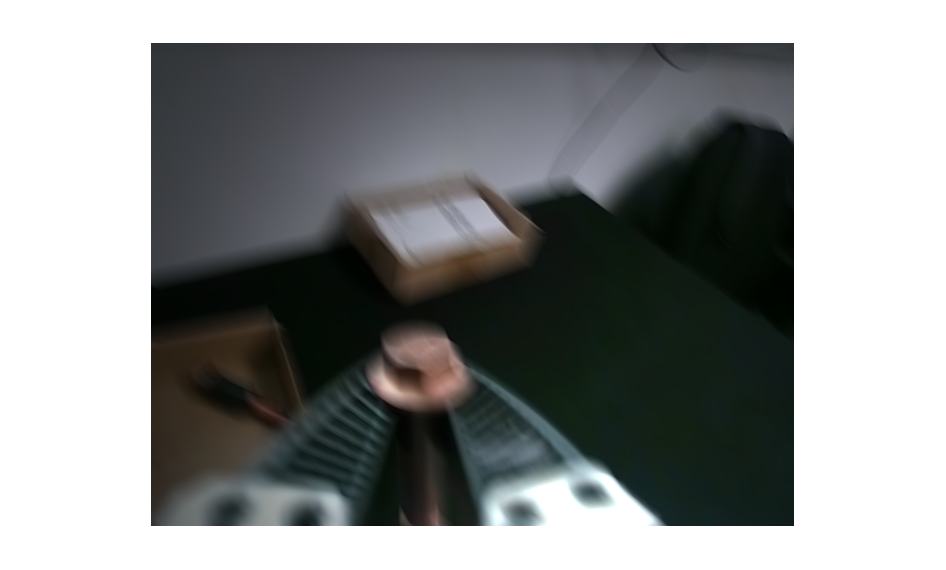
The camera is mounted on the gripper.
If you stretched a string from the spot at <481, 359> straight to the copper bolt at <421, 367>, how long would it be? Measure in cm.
32.2 centimeters

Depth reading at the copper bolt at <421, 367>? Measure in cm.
10.0 centimeters

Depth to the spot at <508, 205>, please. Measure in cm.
53.0 centimeters

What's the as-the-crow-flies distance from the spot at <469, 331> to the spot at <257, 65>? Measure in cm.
28.2 centimeters

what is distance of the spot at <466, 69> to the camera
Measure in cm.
47.1 centimeters

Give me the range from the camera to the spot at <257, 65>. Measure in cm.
34.6 centimeters

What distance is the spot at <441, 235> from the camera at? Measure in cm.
46.5 centimeters

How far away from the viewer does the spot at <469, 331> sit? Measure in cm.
43.9 centimeters

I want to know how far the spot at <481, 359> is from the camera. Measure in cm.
41.7 centimeters

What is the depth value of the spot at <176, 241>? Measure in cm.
38.7 centimeters

